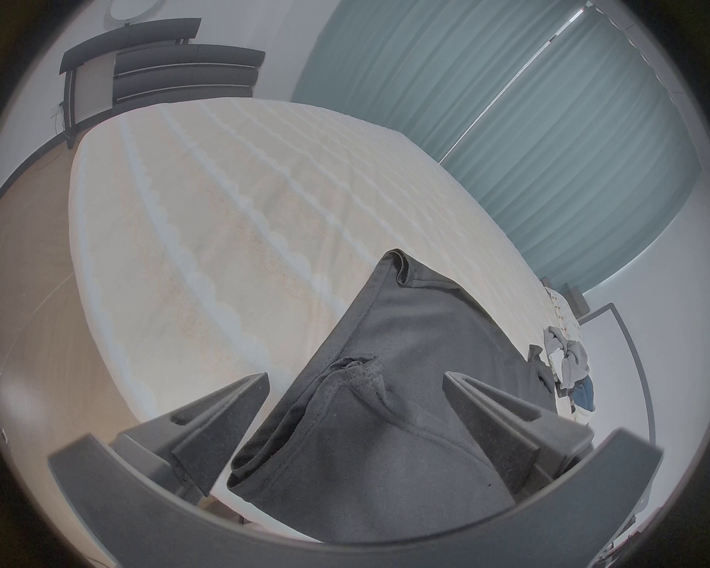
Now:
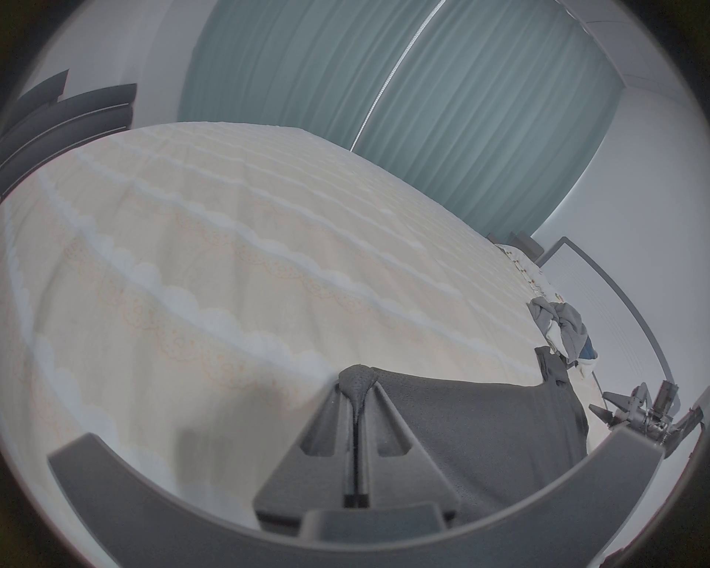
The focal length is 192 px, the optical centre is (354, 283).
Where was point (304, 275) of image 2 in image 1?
[401, 214]
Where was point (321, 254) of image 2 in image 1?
[408, 212]
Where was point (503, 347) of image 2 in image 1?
[498, 312]
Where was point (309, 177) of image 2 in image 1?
[407, 176]
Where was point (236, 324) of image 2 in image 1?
[377, 214]
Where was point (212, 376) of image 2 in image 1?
[369, 221]
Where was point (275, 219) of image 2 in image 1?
[390, 190]
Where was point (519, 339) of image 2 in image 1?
[518, 329]
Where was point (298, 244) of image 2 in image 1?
[399, 203]
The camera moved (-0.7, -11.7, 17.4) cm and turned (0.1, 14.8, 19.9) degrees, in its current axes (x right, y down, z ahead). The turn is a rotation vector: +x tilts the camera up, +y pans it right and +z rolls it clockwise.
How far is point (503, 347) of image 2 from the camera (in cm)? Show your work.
In image 1: (498, 312)
Lens distortion: too large to triangulate
Estimated depth: about 21.8 cm
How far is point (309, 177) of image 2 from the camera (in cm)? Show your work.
In image 1: (407, 176)
Lens distortion: too large to triangulate
Estimated depth: about 30.2 cm
